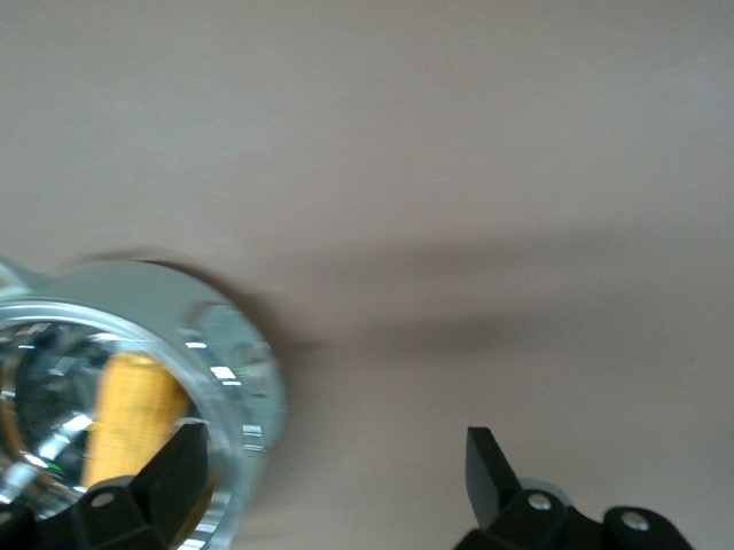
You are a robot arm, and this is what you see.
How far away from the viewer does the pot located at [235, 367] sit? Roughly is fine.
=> Roughly 0.31 m from the viewpoint.
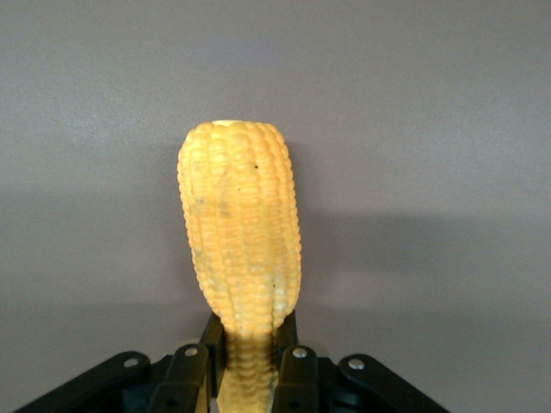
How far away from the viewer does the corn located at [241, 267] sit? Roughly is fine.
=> Roughly 0.13 m from the viewpoint.
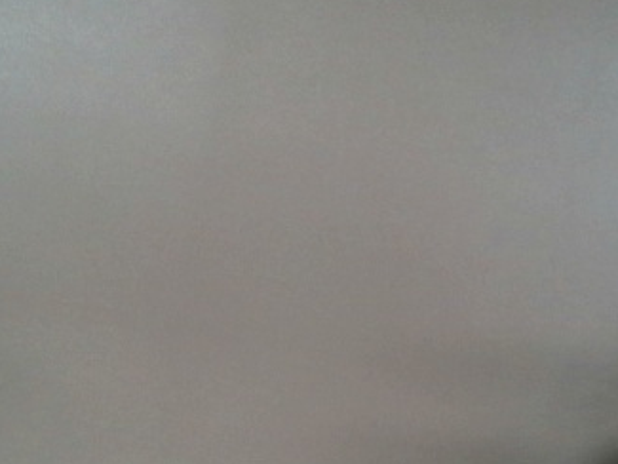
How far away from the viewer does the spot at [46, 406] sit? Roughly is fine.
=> Roughly 0.55 m from the viewpoint.
